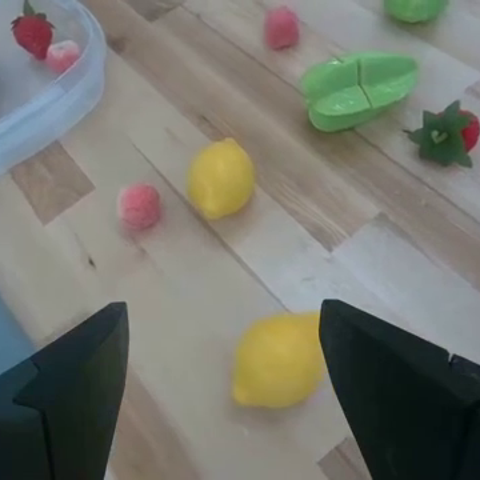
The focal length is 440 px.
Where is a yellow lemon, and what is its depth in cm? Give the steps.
Location: (222, 176)
Edge pixels: (204, 146), (236, 212)
Size in pixels = sqrt((236 - 204)^2 + (212 - 146)^2) = 73 px
Physical size: about 4.6 cm
Depth = focal length * physical size / size in pixels = 440 * 4.6 / 73 = 27.7 cm
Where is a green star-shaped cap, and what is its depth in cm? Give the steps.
Location: (448, 134)
Edge pixels: (407, 134), (460, 134)
Size in pixels = 460 - 407 = 53 px
Physical size: about 3.4 cm
Depth = focal length * physical size / size in pixels = 440 * 3.4 / 53 = 28.2 cm
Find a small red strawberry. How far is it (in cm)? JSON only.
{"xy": [32, 34], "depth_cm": 36.4}
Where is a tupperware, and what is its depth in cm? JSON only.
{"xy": [56, 99], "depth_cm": 31.7}
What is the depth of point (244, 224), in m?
0.285
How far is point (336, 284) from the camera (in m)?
0.257
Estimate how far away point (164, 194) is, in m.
0.306
